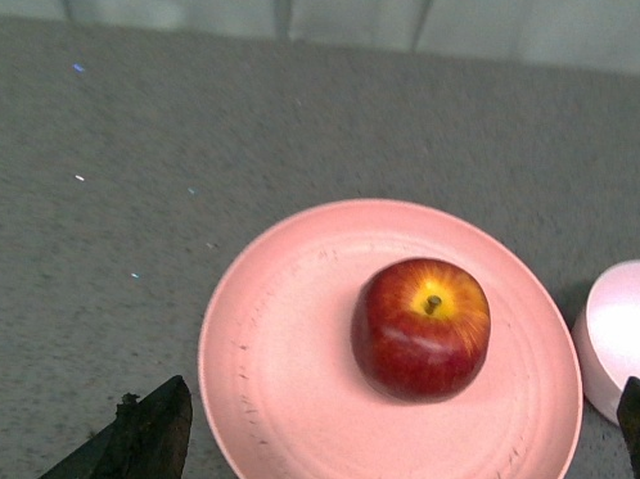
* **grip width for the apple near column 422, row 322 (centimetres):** 7.3
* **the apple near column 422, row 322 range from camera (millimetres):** 259
